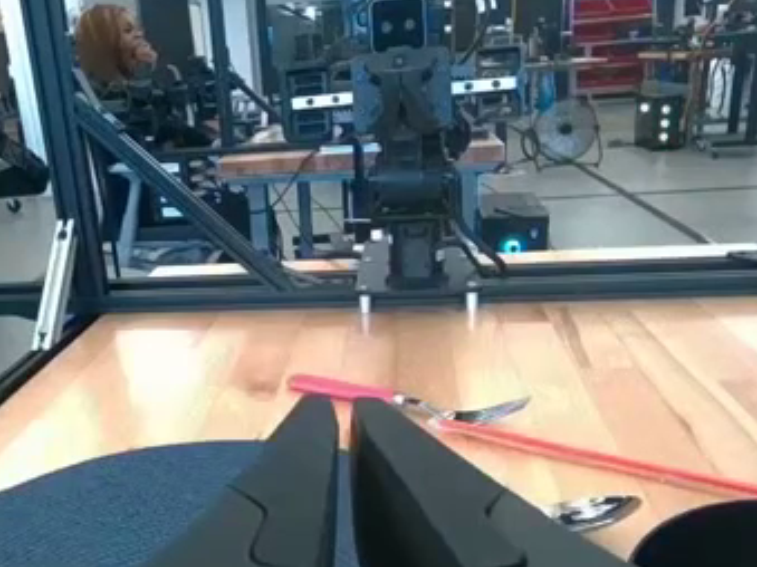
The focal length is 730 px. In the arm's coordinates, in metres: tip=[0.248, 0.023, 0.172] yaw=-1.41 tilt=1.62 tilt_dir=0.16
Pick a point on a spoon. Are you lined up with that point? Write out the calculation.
Spoon: at (590, 512)
Spot straight below the gripper: below the image
Gap right in the image ~ 0.160 m
Gap up in the image ~ 0.273 m
Image right, in the arm's axes = (cos(yaw), sin(yaw)) = (cos(-1.41), sin(-1.41)) = (0.160, -0.987)
Image up, in the arm's axes = (-sin(yaw), cos(yaw)) = (0.987, 0.160)
Move = gap right * image right + gap up * image up = 0.160 * (0.160, -0.987) + 0.273 * (0.987, 0.160) = (0.295, -0.114) m
New position = tip + move = (0.248, 0.023) + (0.295, -0.114) = (0.543, -0.091) m
Length of the move = sqrt(0.295**2 + (-0.114)**2) = 0.316 m
Lined up (within 0.02 m)? 0.316 >= 0.02, so no
